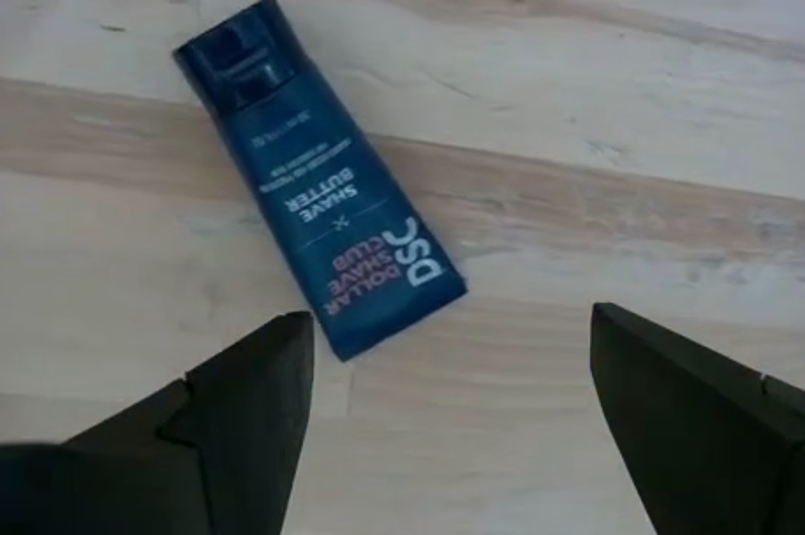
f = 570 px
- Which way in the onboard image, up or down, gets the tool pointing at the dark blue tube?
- up
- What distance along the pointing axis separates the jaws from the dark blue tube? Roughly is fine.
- about 5 centimeters
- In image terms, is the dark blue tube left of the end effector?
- yes
